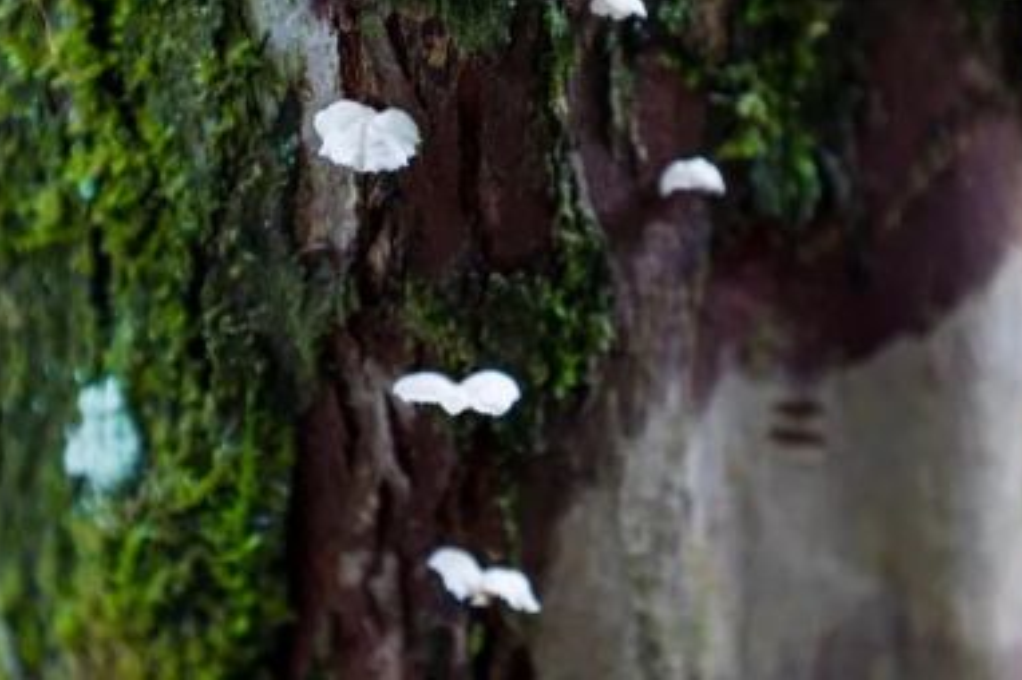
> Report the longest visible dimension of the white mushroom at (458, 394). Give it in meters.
approx. 0.02 m
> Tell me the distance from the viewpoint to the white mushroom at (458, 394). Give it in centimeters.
approx. 34 cm
